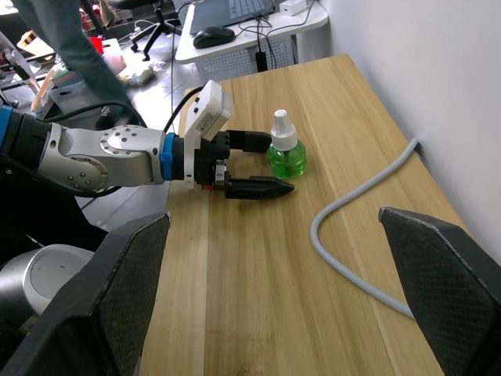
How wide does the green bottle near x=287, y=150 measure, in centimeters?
3.7 centimeters
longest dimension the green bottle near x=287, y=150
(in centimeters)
7.5 centimeters
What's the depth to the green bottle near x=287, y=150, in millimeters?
333 millimeters
